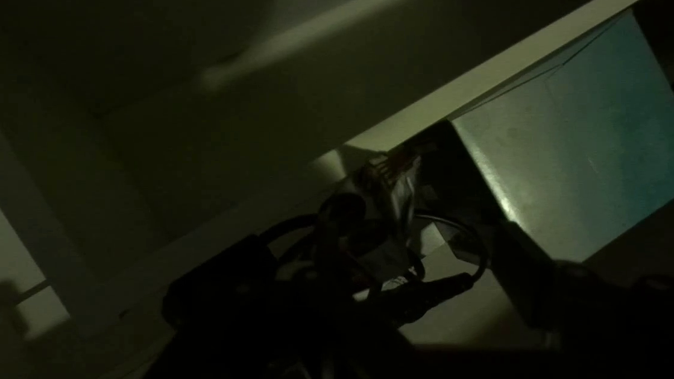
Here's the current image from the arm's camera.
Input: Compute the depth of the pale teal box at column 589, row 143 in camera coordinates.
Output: Somewhere near 24.4 centimeters.
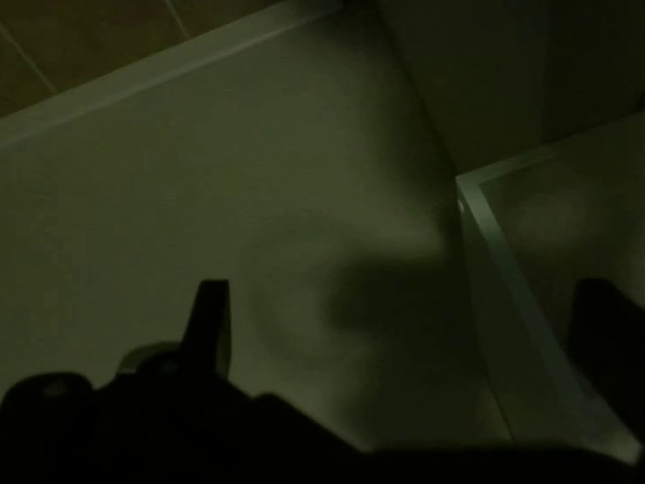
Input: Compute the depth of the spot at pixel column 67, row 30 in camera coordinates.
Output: Somewhere near 120.7 centimeters.
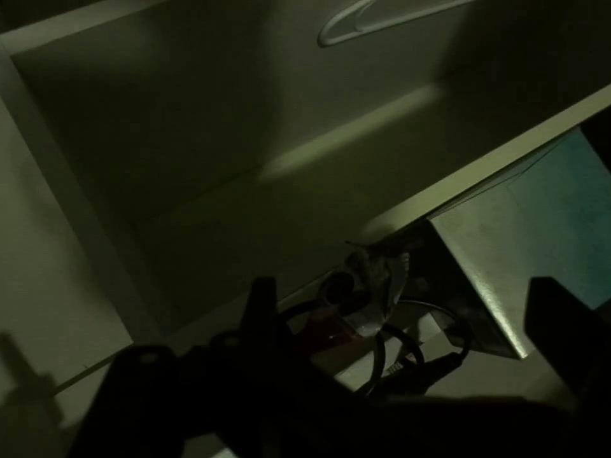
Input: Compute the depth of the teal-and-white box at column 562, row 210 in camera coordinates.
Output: Somewhere near 30.8 centimeters.
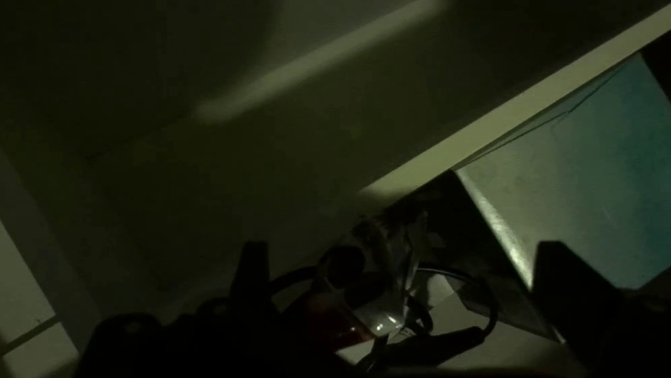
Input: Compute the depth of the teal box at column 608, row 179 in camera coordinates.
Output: Somewhere near 27.2 centimeters.
